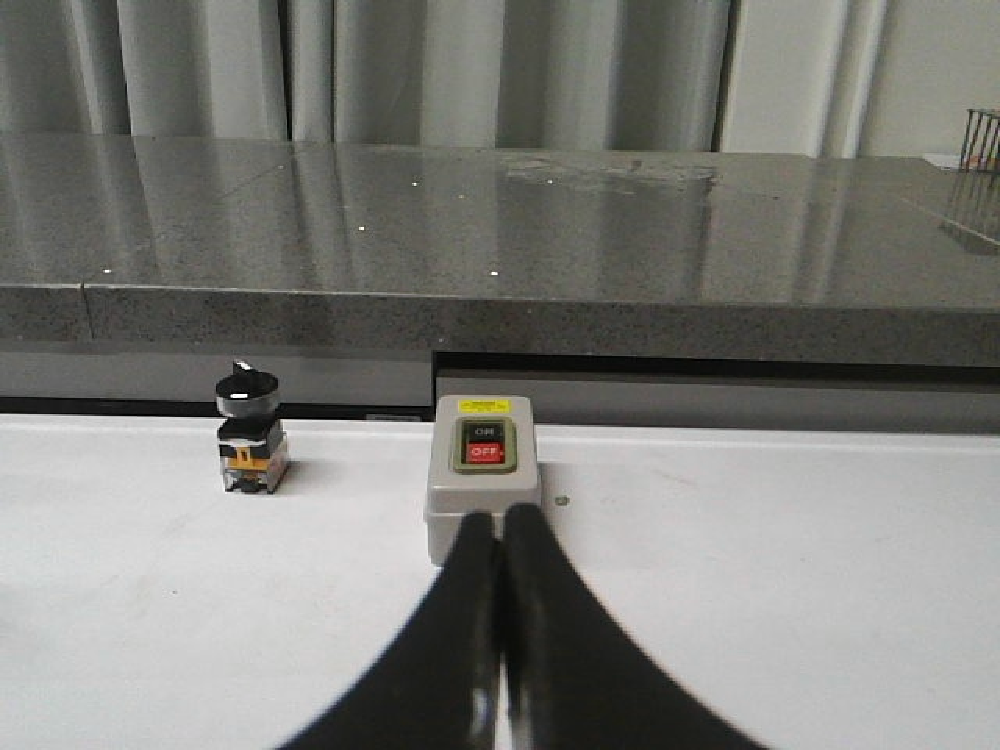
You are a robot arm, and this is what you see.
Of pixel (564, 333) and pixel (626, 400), pixel (564, 333) is higher.
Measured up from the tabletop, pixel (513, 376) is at 37 mm.
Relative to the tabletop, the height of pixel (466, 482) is 45 mm.
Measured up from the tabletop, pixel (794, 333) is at 74 mm.
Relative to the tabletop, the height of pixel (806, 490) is 0 mm.
